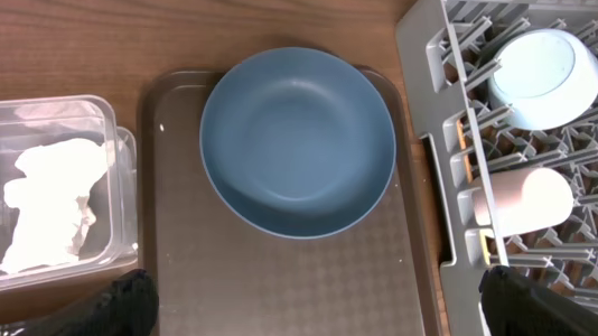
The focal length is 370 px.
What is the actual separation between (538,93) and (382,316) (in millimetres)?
293

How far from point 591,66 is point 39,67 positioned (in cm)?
58.2

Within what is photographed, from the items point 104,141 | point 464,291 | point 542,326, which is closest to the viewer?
point 542,326

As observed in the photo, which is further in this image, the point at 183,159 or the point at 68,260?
the point at 183,159

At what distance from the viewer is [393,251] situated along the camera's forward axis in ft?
1.344

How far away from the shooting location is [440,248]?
0.421 meters

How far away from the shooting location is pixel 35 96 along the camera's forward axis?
1.248ft

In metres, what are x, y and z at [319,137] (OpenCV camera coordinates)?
(0.025, -0.036, 0.422)

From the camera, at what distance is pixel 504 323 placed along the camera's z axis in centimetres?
8.4

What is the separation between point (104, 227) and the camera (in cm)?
35.6

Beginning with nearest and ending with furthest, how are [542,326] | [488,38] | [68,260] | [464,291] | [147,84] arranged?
[542,326]
[68,260]
[464,291]
[147,84]
[488,38]

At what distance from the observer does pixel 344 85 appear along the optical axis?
16.10 inches

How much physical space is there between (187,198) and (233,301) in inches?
4.50

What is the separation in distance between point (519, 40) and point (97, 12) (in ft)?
1.576

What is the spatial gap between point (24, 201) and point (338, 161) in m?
0.302

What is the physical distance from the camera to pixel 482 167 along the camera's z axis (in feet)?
1.122

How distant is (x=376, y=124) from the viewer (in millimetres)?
401

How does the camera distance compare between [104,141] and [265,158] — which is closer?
[104,141]

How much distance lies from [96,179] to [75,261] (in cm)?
7.5

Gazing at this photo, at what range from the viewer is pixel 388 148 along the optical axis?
0.389m

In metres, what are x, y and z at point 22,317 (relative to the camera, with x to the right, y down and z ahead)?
(-0.245, 0.133, 0.337)

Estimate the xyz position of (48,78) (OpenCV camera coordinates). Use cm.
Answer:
(-26.1, -9.3, 38.7)

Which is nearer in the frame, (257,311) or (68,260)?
(68,260)
